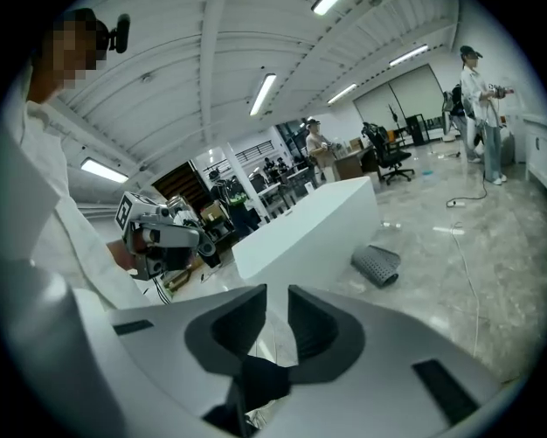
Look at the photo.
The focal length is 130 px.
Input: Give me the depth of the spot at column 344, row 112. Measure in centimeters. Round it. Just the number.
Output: 434
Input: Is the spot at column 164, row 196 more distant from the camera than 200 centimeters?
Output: yes
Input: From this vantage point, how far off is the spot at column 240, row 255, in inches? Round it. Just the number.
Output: 42
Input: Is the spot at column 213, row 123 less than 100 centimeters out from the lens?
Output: no
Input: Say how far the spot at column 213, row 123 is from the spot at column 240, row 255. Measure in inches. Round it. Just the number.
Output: 117
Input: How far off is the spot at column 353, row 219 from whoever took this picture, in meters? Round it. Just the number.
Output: 1.02
